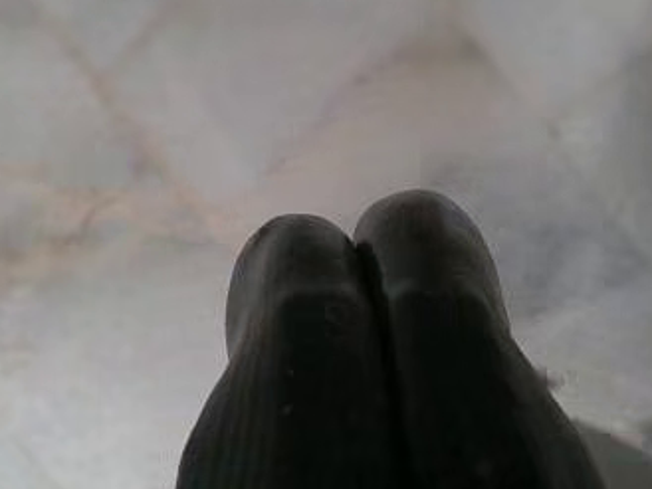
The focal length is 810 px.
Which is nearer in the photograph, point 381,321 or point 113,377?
point 381,321

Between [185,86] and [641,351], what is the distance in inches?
16.24

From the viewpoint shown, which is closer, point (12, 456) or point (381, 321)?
point (381, 321)

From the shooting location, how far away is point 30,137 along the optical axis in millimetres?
633

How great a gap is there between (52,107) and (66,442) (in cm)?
26.9

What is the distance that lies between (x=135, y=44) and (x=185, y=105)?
0.063m

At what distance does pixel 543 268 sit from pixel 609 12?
0.676 feet

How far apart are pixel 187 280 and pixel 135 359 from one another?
76 mm

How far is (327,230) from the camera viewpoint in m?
0.093

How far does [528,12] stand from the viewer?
626 mm

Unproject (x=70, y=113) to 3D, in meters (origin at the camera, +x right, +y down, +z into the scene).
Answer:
(-0.205, -0.105, 0.632)

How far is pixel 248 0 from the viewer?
628 millimetres

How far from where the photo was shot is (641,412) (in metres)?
0.635

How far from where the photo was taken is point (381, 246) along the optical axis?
0.082m

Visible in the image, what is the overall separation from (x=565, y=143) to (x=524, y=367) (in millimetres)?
592

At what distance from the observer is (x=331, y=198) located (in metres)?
0.634

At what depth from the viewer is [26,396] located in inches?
25.36

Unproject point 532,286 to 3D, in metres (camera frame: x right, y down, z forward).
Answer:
(0.160, 0.032, 0.633)

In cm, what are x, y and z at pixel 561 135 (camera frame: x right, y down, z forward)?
(18.4, -8.5, 62.9)

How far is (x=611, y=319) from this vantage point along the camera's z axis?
63.3 cm
